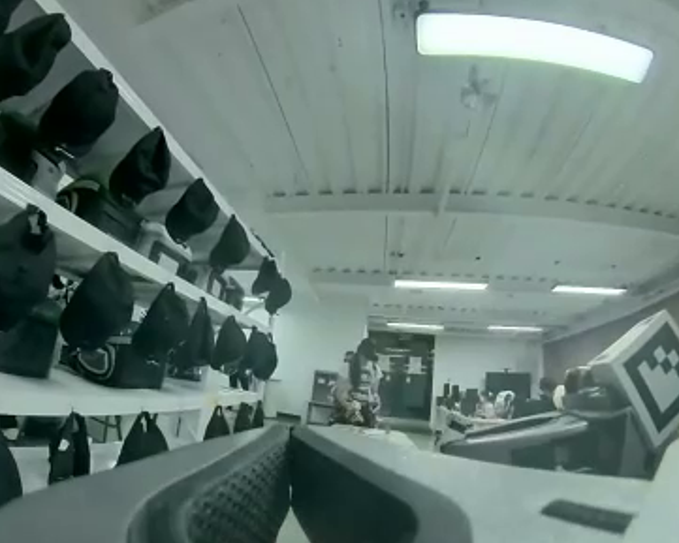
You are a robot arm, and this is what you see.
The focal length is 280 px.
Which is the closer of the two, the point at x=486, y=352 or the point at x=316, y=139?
The point at x=316, y=139.
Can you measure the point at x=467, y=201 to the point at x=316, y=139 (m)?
1.44 m.
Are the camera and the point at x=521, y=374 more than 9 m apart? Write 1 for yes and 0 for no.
0
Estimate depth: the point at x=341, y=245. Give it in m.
3.70 m.
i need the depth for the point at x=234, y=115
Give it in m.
1.84 m.
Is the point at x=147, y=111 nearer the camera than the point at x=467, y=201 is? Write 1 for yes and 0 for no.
1
